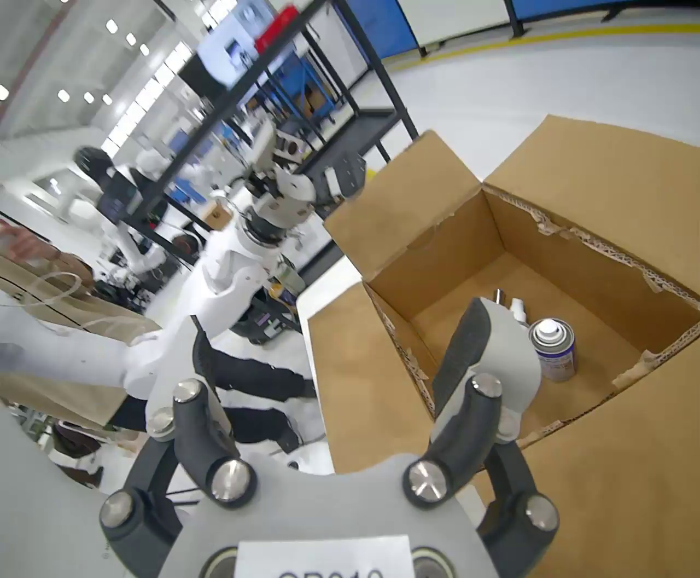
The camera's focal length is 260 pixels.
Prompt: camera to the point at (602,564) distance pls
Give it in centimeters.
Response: roughly 13.9 cm

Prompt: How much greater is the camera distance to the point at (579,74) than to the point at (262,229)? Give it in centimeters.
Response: roughly 99.7 cm

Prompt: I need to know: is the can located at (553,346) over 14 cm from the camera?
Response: yes

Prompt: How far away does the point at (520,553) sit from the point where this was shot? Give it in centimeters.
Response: roughly 5.6 cm

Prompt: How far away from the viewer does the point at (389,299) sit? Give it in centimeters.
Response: roughly 48.4 cm

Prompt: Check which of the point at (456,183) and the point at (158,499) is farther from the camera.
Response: the point at (456,183)

